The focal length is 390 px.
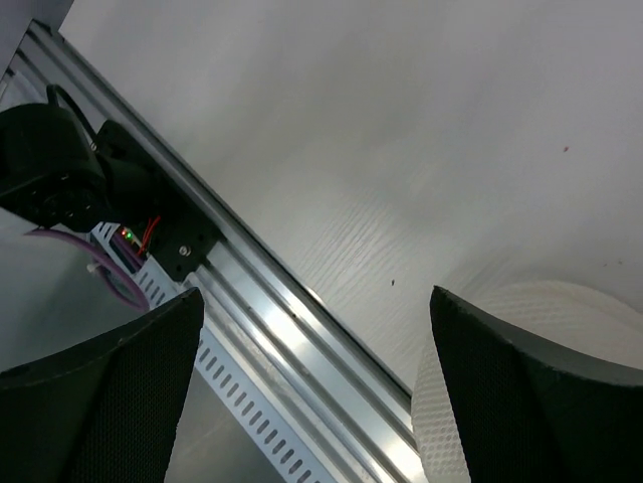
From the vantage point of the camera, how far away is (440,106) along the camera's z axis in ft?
1.004

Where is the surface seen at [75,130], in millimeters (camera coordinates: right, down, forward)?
(-192, -88, 306)

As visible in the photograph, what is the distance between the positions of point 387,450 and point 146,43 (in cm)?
47.3

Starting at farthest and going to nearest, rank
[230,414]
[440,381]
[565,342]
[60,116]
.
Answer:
[230,414]
[60,116]
[440,381]
[565,342]

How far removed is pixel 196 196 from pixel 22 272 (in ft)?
0.939

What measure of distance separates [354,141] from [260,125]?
0.096 m

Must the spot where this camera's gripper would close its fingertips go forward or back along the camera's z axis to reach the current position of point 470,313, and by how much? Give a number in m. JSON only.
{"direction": "back", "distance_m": 0.032}

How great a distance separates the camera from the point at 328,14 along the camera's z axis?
34.6 centimetres

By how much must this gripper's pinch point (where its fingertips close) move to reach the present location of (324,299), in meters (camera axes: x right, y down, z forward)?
(0.006, 0.028, 0.189)

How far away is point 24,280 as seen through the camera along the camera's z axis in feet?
1.611

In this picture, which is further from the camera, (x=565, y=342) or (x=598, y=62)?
(x=598, y=62)

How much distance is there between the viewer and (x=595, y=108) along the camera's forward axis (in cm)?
26.6

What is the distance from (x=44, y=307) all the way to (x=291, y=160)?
36.7 cm

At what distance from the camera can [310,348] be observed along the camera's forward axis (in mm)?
340

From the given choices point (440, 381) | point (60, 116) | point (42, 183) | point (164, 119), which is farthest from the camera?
point (164, 119)

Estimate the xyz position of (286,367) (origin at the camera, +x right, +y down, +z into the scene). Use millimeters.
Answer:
(-29, 111, 348)

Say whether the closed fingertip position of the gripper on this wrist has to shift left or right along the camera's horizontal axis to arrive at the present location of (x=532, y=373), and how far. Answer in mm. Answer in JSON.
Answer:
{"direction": "right", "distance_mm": 45}

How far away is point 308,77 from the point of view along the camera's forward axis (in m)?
0.352

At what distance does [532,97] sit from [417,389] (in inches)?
8.79

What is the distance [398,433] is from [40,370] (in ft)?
0.948

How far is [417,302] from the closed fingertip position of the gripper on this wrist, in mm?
179

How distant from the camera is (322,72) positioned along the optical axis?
1.137 ft

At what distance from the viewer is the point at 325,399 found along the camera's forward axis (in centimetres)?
33.4

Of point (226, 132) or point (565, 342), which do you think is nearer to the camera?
point (565, 342)

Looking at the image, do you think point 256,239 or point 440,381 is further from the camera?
point 256,239

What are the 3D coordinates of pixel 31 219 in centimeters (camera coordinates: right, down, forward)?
(-21.6, -1.7, 29.1)

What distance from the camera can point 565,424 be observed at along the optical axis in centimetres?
6.8
